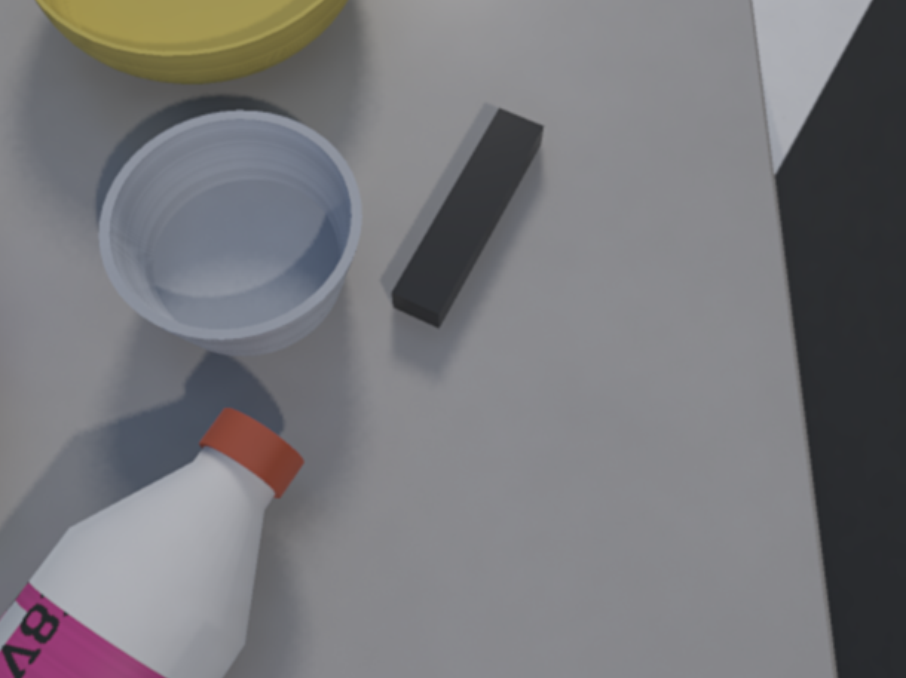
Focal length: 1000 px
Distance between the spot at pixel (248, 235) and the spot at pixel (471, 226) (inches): 3 inches
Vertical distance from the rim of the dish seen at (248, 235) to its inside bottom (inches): 1 inch
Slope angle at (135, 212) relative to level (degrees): 76 degrees
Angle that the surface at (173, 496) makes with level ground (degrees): 32 degrees
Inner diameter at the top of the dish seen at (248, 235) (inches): 3 inches
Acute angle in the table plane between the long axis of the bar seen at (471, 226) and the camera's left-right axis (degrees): 63 degrees
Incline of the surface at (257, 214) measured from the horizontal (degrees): 0 degrees
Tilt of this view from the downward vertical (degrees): 23 degrees
